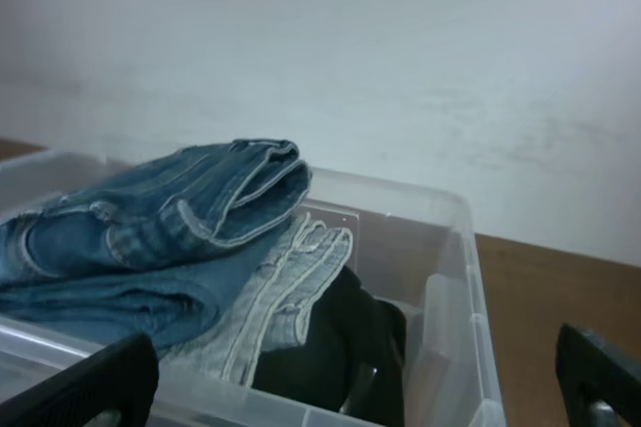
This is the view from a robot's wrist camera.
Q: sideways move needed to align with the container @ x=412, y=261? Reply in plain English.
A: It's 0.071 m right.
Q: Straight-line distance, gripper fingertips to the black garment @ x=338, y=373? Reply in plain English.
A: roughly 0.136 m
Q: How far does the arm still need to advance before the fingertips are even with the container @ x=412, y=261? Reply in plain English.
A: 0.261 m along the approach axis.
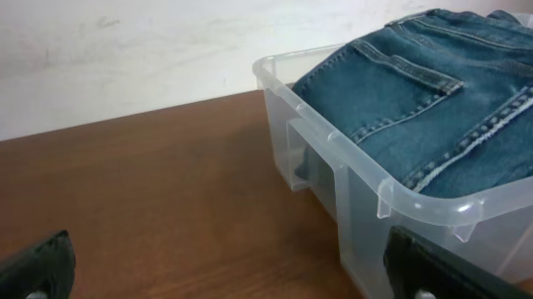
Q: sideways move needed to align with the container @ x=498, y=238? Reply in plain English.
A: It's 0.160 m right.
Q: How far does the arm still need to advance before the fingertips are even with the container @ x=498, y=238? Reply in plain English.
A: 0.073 m along the approach axis.
